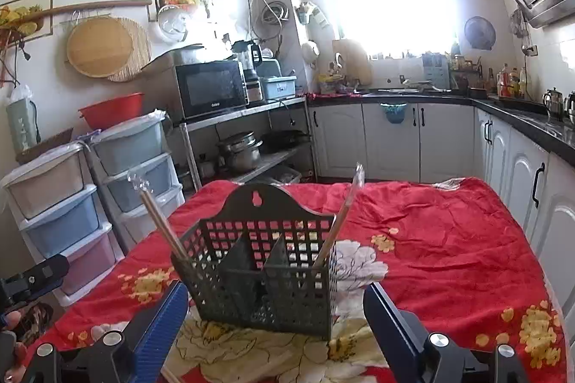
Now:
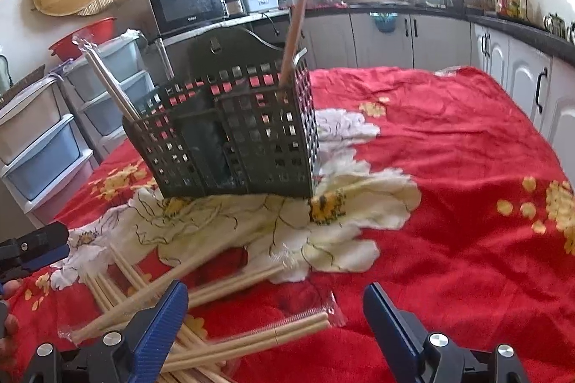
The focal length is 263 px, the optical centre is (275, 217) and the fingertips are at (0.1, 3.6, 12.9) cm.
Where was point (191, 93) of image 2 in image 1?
[230, 234]
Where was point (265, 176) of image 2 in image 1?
[293, 319]
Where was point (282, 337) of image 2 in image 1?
out of view
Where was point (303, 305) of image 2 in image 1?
out of view
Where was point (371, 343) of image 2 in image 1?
out of view
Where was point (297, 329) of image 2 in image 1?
out of view
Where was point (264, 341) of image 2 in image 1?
out of view
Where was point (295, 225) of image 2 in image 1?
[316, 361]
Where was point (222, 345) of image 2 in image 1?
out of view
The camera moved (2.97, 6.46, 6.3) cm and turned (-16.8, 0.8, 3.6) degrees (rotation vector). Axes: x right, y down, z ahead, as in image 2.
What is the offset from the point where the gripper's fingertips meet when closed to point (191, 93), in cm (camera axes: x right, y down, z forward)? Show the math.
In image 1: (230, 234)
Lens distortion: too large to triangulate
Estimated depth ≈ 25.4 cm
Right of the camera ≈ -9.2 cm
Down from the camera ≈ -13.6 cm
From the fingertips = (right, down, depth) − fingertips = (-9.2, -13.6, 25.4) − (0.1, 3.6, 12.9) = (-9.3, -17.2, 12.5) cm
Would the fingertips close on that exact spot? no
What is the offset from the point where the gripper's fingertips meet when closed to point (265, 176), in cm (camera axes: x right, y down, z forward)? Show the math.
In image 1: (293, 319)
Lens distortion: too large to triangulate
Estimated depth ≈ 22.8 cm
Right of the camera = (x − centre x) × depth / focal length = (265 − 275) × 22.8 / 263 = -0.9 cm
Down from the camera = (y − centre y) × depth / focal length = (176 − 217) × 22.8 / 263 = -3.6 cm
From the fingertips = (right, down, depth) − fingertips = (-0.9, -3.6, 22.8) − (0.1, 3.6, 12.9) = (-1.0, -7.2, 9.9) cm
Would the fingertips close on that exact spot? no
